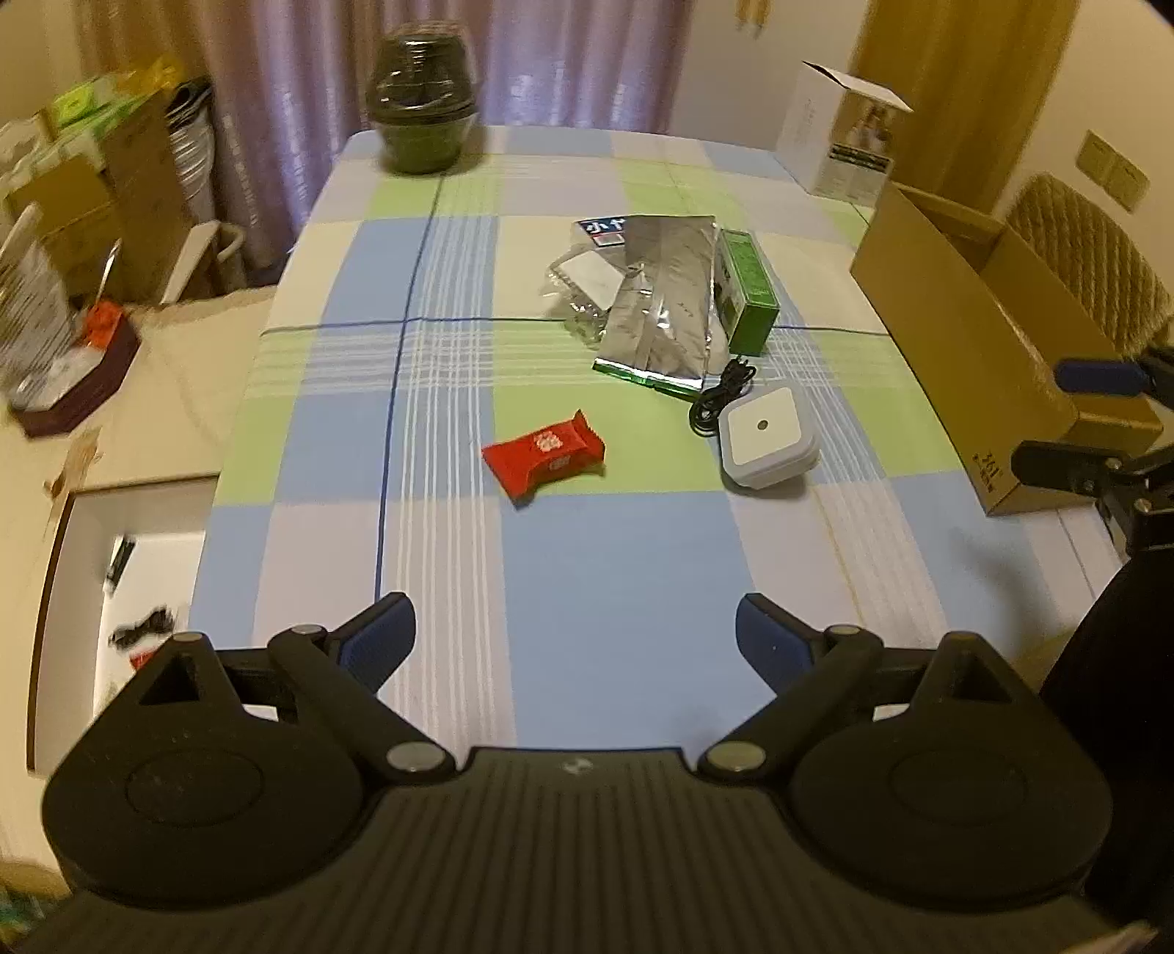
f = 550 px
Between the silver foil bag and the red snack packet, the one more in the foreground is the red snack packet.
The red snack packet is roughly 0.03 m across.
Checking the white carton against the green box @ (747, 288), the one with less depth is the green box.
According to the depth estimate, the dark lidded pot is 0.48 m from the camera.
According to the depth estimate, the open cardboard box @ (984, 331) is 0.35 m from the camera.
